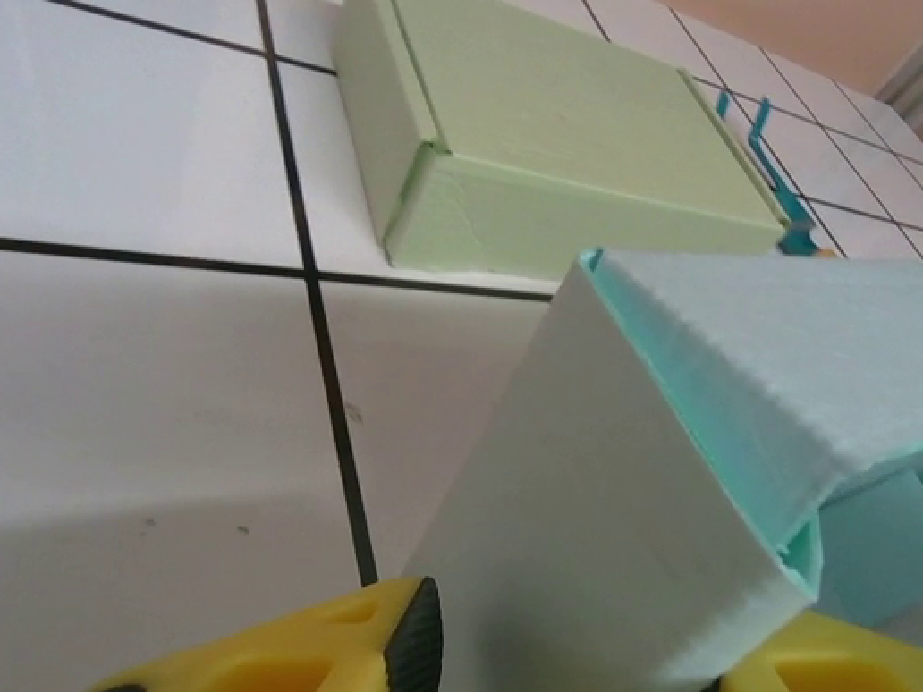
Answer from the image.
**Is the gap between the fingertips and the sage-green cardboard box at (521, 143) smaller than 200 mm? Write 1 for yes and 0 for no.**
1

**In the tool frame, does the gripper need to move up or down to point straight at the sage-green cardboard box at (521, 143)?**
up

